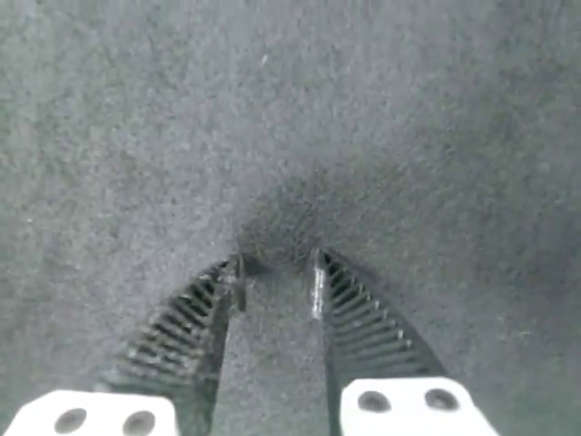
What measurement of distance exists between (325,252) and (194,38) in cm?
6.7

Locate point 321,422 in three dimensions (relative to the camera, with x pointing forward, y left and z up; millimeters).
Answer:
(140, -12, -70)

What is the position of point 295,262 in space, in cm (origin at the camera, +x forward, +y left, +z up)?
(12.3, -0.3, -1.4)

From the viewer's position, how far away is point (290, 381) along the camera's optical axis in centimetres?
13.5

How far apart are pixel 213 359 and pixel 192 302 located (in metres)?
0.015

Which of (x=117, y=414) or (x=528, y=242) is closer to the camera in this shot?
(x=117, y=414)

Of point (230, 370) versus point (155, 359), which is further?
point (230, 370)

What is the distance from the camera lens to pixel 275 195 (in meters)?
0.117

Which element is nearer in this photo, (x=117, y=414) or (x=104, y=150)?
(x=117, y=414)

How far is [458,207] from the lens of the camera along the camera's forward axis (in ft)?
0.381

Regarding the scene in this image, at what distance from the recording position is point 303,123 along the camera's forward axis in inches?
4.38

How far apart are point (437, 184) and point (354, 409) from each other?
0.225ft

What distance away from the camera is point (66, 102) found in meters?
0.112

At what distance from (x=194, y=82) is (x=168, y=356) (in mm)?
69

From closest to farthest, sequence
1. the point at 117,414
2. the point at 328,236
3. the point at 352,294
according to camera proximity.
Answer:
the point at 117,414 → the point at 352,294 → the point at 328,236

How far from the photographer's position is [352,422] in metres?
0.066

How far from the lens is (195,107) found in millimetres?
111

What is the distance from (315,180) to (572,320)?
0.089m

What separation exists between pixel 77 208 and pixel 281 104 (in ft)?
0.219

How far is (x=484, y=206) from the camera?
11.6cm

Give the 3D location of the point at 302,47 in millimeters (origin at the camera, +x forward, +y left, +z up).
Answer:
(106, -5, 43)

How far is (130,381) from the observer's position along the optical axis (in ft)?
0.258

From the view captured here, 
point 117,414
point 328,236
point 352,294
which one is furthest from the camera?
point 328,236
